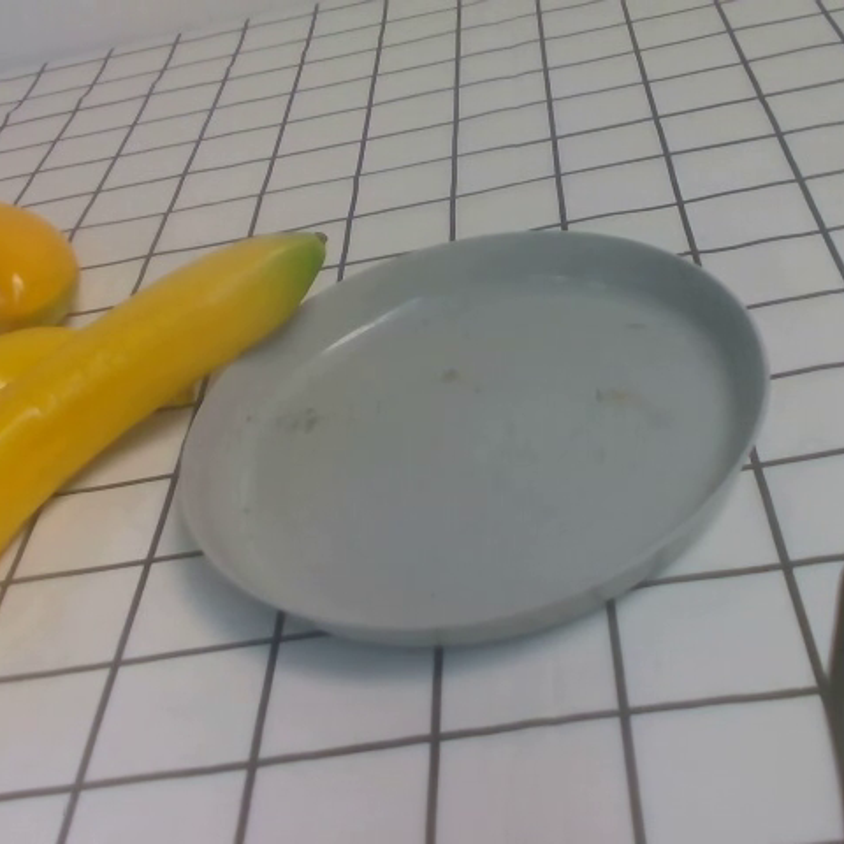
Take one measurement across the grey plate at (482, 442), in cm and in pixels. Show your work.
Physical size ~ 17.9 cm
Opposite edges: (179, 507), (768, 376)
Apparent size = sqrt((768 - 179)**2 + (507 - 376)**2) = 603 px
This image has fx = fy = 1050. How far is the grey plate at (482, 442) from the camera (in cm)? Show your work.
Distance = focal length * physical size / apparent size = 1050 * 17.9 / 603 = 31.2 cm
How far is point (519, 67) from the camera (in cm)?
56.1
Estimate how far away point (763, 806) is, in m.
0.233
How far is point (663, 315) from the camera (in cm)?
36.4
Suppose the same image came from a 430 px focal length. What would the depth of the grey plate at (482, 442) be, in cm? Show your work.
Distance = focal length * physical size / apparent size = 430 * 17.9 / 603 = 12.8 cm
